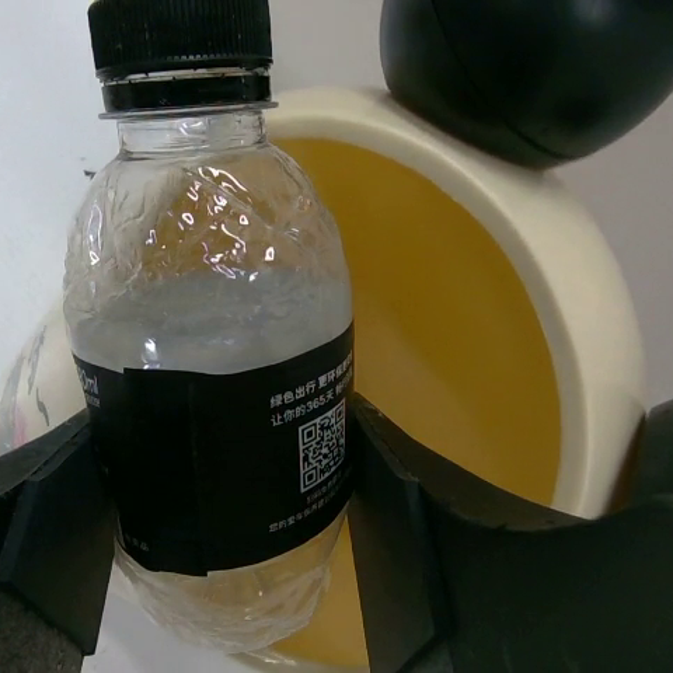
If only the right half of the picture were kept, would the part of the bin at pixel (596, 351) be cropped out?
No.
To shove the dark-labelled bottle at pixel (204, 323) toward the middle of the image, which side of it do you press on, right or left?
Left.
